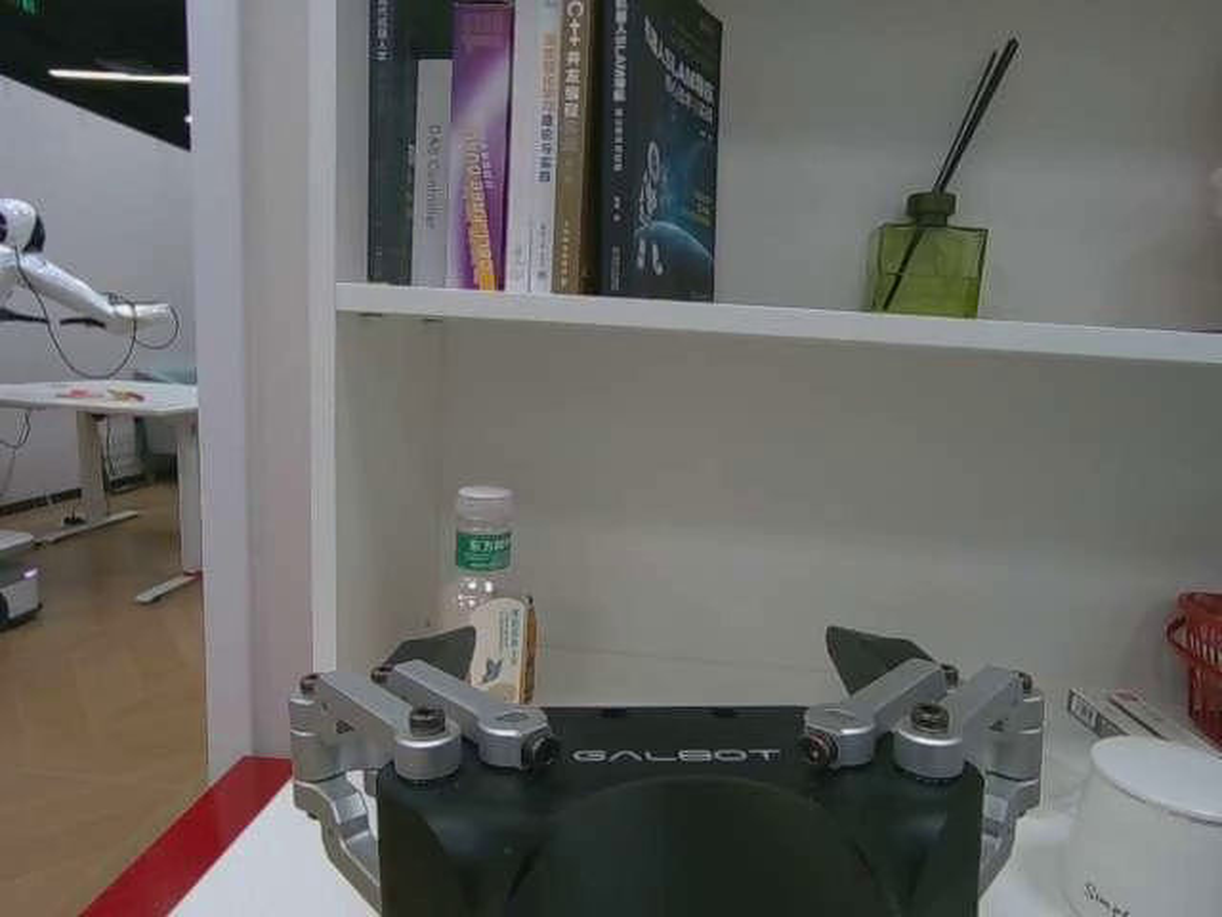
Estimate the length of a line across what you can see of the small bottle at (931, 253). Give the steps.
Physical size ≈ 9.0 cm
Edge pixels: (872, 248), (985, 258)
Apparent size = √((985 − 872)² + (258 − 248)²) = 113 px
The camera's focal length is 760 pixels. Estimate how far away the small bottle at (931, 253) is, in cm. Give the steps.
Distance = focal length × physical size ÷ apparent size = 760 × 9.0 ÷ 113 = 60.5 cm
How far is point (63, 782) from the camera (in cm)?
168.1
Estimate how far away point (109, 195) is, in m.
4.250
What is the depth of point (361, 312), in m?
0.496
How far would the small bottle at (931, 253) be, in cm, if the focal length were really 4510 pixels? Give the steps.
Distance = focal length × physical size ÷ apparent size = 4510 × 9.0 ÷ 113 = 359.2 cm
